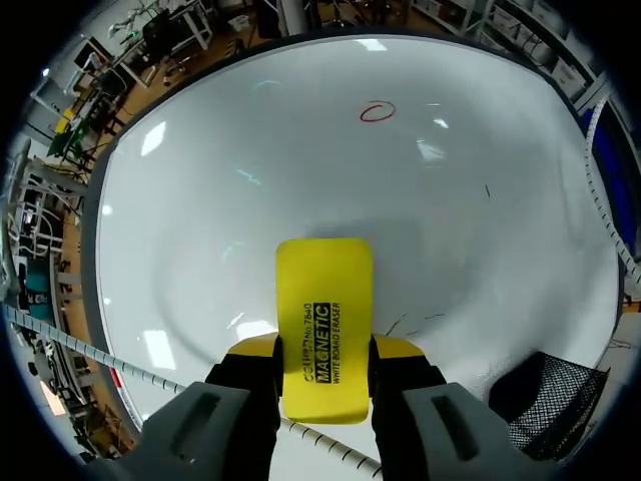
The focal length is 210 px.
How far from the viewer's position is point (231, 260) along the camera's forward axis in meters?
0.137

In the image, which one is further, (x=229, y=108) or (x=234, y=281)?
(x=229, y=108)

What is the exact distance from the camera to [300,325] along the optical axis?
9.0cm

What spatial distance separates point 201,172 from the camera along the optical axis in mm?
150

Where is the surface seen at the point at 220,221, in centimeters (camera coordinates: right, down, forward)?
(-7.7, -1.7, 14.2)

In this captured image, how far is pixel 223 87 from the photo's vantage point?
167 millimetres

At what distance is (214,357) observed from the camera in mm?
128

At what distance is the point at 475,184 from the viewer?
5.01 inches

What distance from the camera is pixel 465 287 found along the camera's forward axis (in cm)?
11.9

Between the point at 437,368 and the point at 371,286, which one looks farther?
the point at 371,286

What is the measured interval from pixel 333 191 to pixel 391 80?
0.436ft

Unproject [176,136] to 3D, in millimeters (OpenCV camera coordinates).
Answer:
(-160, -116, 163)

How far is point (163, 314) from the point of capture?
0.137 metres

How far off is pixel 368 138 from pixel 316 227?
0.252 ft

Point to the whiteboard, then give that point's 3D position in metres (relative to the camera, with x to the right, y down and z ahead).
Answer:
(250, 150), at (-0.059, -0.074, 0.148)

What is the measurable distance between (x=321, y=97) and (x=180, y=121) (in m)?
0.162

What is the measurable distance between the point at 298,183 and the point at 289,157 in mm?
23
